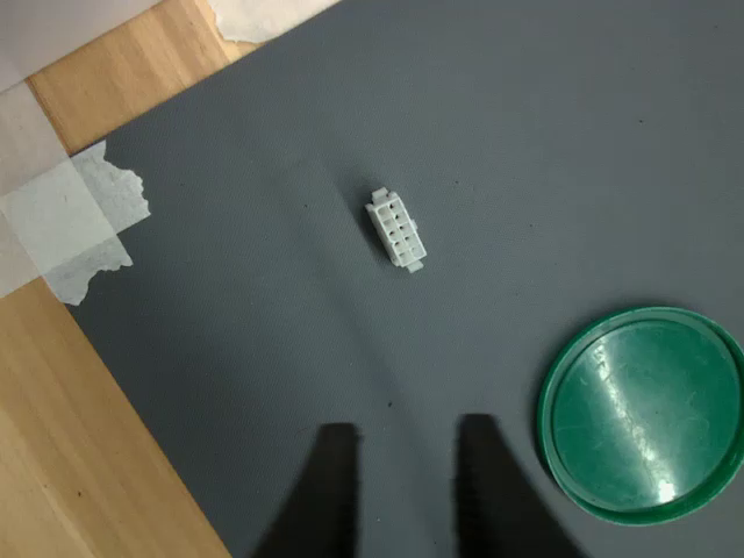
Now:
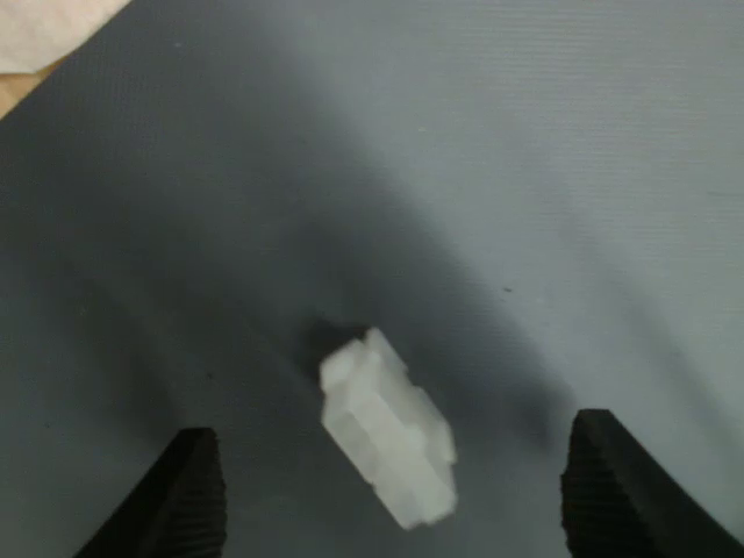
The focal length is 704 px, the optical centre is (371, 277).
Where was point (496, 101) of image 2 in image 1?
[485, 96]
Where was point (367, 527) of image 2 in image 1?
[390, 301]
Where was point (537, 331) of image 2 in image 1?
[488, 207]
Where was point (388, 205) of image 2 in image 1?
[429, 134]
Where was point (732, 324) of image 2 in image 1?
[575, 217]
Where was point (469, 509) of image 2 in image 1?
[442, 298]
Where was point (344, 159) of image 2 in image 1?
[413, 110]
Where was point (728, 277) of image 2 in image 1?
[575, 193]
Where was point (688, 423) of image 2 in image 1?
[551, 264]
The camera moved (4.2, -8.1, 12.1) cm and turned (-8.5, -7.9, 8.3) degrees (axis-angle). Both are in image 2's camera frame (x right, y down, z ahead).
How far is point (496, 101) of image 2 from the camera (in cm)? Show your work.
Same point in image 1: (485, 96)
Lens distortion: small
Without the rotation = (485, 96) rotated by (8.5, 7.9, -8.3) degrees = (558, -52)
Shift in y = -52 - 101 = -153 px
Pixels from centre = -52 - 277 = -329 px
Depth = (focal length * move down - pixels from centre * move ahead) / shift = (704 * (-8.1) - (-329) * 12.1) / (-153) = (-5702.4 - (-3980.9)) / (-153) = -1721.5 / (-153) = 11.3 cm
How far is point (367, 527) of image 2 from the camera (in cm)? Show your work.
Same point in image 1: (390, 301)
Lens distortion: small
Without the rotation = (390, 301) rotated by (8.5, 7.9, -8.3) degrees = (484, 186)
Shift in y = 186 - 527 = -341 px
Pixels from centre = 186 - 277 = -91 px
Depth = (focal length * move down - pixels from centre * move ahead) / shift = (704 * (-8.1) - (-91) * 12.1) / (-341) = (-5702.4 - (-1101.1)) / (-341) = -4601.3 / (-341) = 13.5 cm
